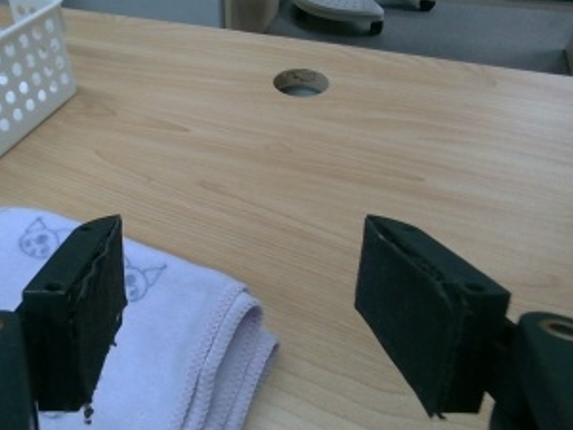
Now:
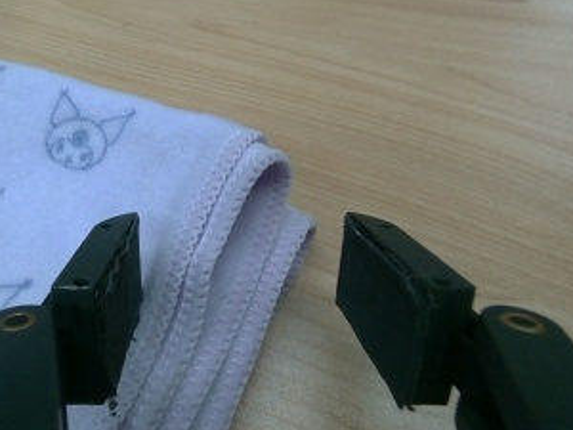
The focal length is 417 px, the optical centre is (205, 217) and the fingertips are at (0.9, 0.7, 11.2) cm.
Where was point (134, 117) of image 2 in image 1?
[166, 269]
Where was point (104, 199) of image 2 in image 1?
[145, 323]
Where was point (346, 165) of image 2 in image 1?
[301, 297]
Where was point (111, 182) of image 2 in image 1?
[150, 311]
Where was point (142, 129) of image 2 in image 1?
[170, 277]
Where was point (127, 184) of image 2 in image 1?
[160, 313]
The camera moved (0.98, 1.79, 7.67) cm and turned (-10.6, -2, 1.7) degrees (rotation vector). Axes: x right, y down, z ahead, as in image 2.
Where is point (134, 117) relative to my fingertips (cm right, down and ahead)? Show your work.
In image 1: (166, 269)
Lens distortion: small
Corrected for the turn = (166, 269) rotated by (10.6, 2, -1.7) degrees = (181, 192)
Parallax in y = 192 - 117 = 75 px
Pixels from centre = 192 - 217 = -25 px
Depth = (focal length · move down - pixels from centre · move ahead) / parallax = (417 · 1.79 - (-25) · 7.67) / 75 = (746.43 - (-191.75)) / 75 = 938.18 / 75 = 12.5 cm
Right of the camera = (x - centre x) · depth / focal length = (134 - 205) · 12.5 / 417 = -2.1 cm
Down from the camera = (y - centre y) · depth / focal length = (117 - 217) · 12.5 / 417 = -3.0 cm
From the fingertips = (right, down, depth) - fingertips = (-2.1, -3.0, 12.5) - (0.9, 0.7, 11.2) = (-3.0, -3.7, 1.3) cm
Is that point where the fingertips would close? no
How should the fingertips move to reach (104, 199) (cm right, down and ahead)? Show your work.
In image 1: (145, 323)
Lens distortion: small
Corrected for the turn = (145, 323) rotated by (10.6, 2, -1.7) degrees = (163, 245)
Parallax in x = 163 - 104 = 59 px
Pixels from centre = 163 - 205 = -42 px
Depth = (focal length · move right - pixels from centre · move ahead) / parallax = (417 · 0.98 - (-42) · 7.67) / 59 = (408.66 - (-322.14)) / 59 = 730.8 / 59 = 12.4 cm
Right of the camera = (x - centre x) · depth / focal length = (104 - 205) · 12.4 / 417 = -3.0 cm
Down from the camera = (y - centre y) · depth / focal length = (199 - 217) · 12.4 / 417 = -0.5 cm
From the fingertips = (right, down, depth) - fingertips = (-3.0, -0.5, 12.4) - (0.9, 0.7, 11.2) = (-3.9, -1.2, 1.2) cm
Is that point where the fingertips would close? maybe
